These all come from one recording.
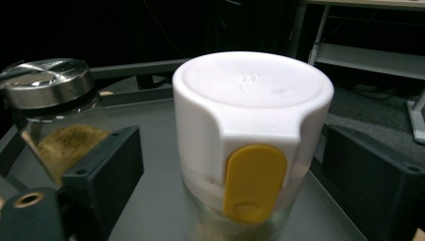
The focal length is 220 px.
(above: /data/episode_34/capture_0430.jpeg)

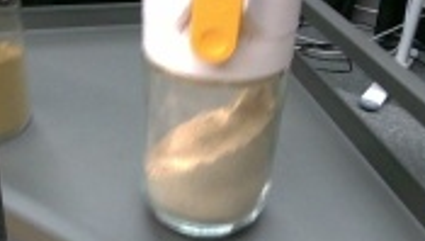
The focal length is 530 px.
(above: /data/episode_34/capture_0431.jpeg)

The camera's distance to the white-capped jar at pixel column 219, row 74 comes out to 186 mm.
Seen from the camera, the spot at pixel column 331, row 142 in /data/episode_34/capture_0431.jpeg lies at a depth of 304 mm.
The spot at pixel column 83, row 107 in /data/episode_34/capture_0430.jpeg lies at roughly 153 mm from the camera.
